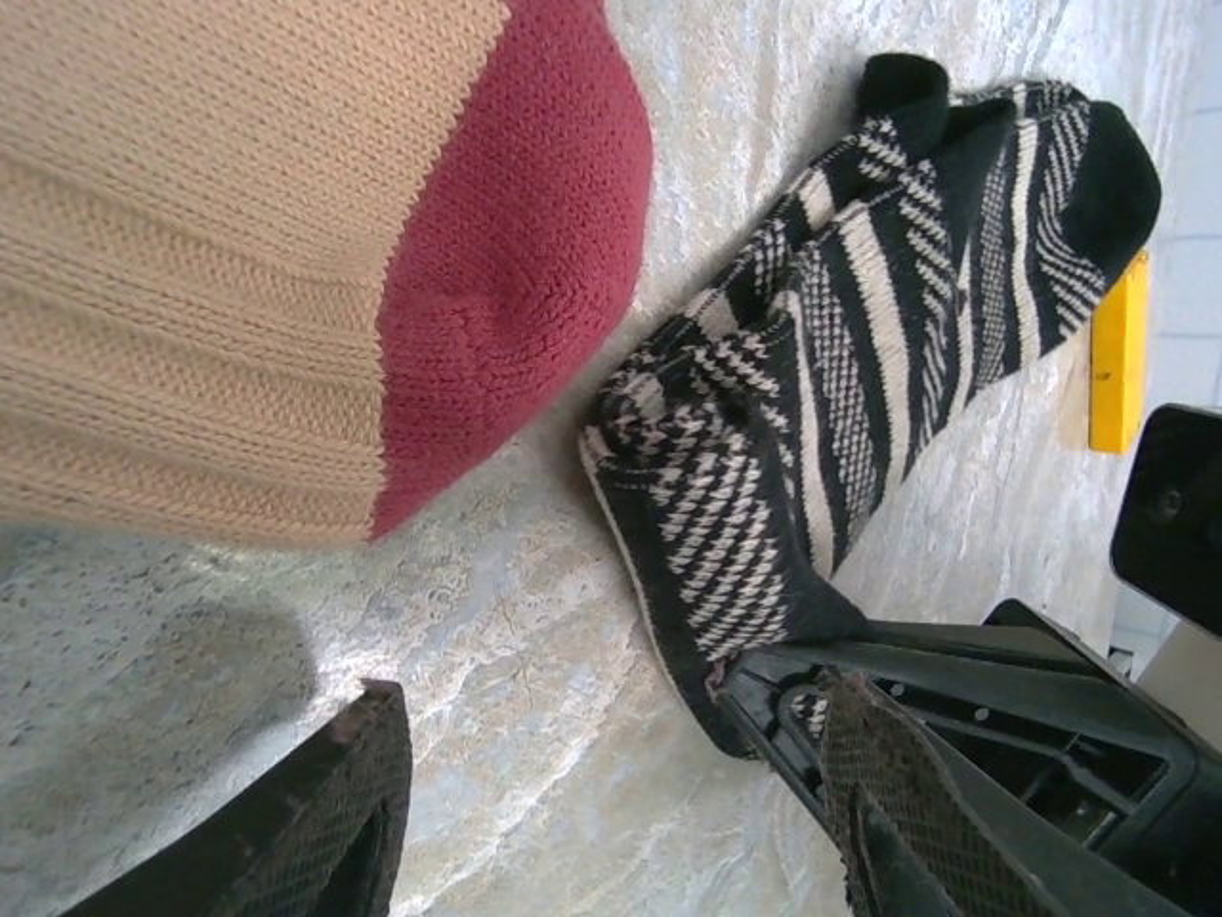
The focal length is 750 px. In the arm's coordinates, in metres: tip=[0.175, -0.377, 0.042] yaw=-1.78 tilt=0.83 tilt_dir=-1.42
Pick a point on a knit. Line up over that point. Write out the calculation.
Knit: at (749, 440)
Spot straight below the gripper: (462, 637)
Gap right in the image: about 0.041 m
Gap up in the image: about 0.029 m
Image right, in the arm's axes = (cos(yaw), sin(yaw)) = (cos(-1.78), sin(-1.78)) = (-0.208, -0.978)
Image up, in the arm's axes = (-sin(yaw), cos(yaw)) = (0.978, -0.208)
Move = gap right * image right + gap up * image up = 0.041 * (-0.208, -0.978) + 0.029 * (0.978, -0.208) = (0.020, -0.046) m
Target = tip + move = (0.175, -0.377) + (0.020, -0.046) = (0.195, -0.423) m
Distance to move = sqrt(0.020^2 + (-0.046)^2) = 0.050 m
Already lined up (within 0.02 m)? 0.050 >= 0.02, so no
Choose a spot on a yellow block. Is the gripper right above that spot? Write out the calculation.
Yellow block: at (1117, 329)
Spot straight below the gripper: (462, 637)
Gap right in the image: about 0.340 m
Gap up in the image: about 0.035 m
Image right, in the arm's axes = (cos(yaw), sin(yaw)) = (cos(-1.78), sin(-1.78)) = (-0.208, -0.978)
Image up, in the arm's axes = (-sin(yaw), cos(yaw)) = (0.978, -0.208)
Move = gap right * image right + gap up * image up = 0.340 * (-0.208, -0.978) + 0.035 * (0.978, -0.208) = (-0.036, -0.340) m
Target = tip + move = (0.175, -0.377) + (-0.036, -0.340) = (0.139, -0.717) m
Distance to move = sqrt((-0.036)^2 + (-0.340)^2) = 0.342 m
Lined up (within 0.02 m)? 0.342 >= 0.02, so no
